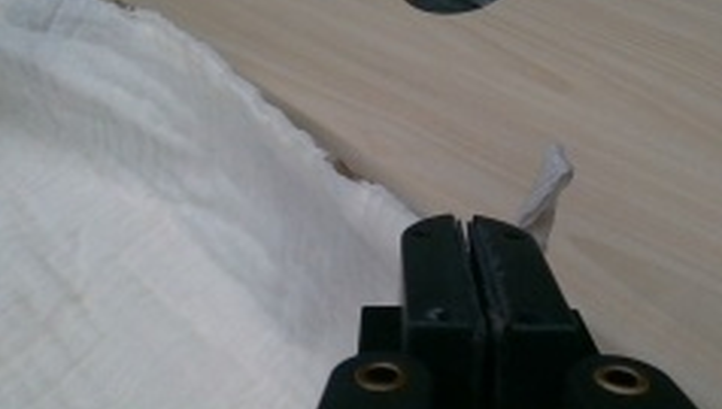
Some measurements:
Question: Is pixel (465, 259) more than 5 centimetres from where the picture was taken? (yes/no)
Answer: yes

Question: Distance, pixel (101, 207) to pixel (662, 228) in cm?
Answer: 19.2

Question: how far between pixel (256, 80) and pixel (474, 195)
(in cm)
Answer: 10.7

